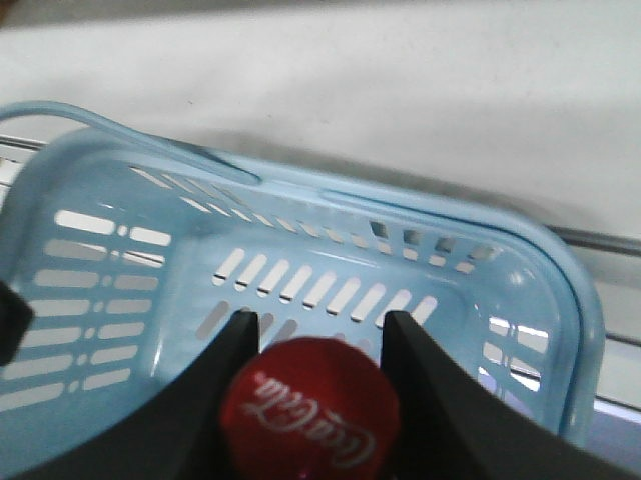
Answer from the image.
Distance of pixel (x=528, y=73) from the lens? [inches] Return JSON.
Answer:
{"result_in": 10.5}
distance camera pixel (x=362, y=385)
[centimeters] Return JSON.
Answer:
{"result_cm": 8.7}
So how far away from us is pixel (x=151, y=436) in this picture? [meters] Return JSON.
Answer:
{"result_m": 0.067}
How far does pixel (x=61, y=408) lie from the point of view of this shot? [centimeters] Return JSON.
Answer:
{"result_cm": 29.0}
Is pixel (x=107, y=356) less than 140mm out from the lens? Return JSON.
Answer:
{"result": false}
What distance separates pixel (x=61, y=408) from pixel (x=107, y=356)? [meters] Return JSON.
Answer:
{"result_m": 0.039}
